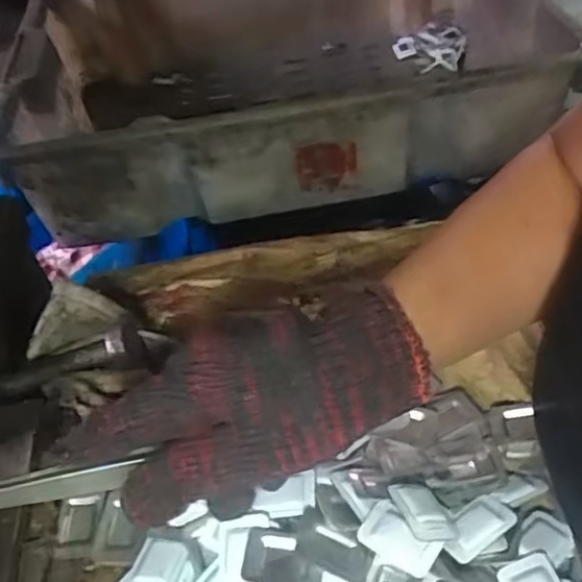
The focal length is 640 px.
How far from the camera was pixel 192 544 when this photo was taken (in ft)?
1.149

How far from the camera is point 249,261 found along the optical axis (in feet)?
1.596

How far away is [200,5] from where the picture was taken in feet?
2.746

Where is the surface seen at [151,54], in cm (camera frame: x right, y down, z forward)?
(-19.0, -32.3, 87.2)

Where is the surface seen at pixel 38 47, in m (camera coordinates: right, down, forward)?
(-0.281, -0.271, 0.716)

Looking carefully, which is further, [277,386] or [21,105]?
[21,105]

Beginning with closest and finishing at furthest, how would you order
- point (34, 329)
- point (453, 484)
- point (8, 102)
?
point (453, 484)
point (34, 329)
point (8, 102)

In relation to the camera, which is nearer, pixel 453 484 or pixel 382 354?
pixel 382 354

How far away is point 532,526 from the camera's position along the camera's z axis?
1.112 feet

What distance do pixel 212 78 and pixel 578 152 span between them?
630 millimetres

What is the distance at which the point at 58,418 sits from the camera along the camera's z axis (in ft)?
1.334

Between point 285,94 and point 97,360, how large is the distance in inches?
20.14

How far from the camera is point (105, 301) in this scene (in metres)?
0.447

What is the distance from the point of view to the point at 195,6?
837 millimetres

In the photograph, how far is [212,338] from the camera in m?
0.287

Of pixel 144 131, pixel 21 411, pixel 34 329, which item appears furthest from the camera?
pixel 144 131

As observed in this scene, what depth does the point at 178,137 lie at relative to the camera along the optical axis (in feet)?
1.863

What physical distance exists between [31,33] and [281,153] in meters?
0.340

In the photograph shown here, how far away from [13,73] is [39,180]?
0.494 feet

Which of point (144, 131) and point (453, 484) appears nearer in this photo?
point (453, 484)

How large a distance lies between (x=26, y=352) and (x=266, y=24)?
605mm

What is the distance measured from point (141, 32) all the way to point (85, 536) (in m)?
0.692

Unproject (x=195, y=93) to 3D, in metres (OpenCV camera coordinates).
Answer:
(-0.129, -0.268, 0.865)
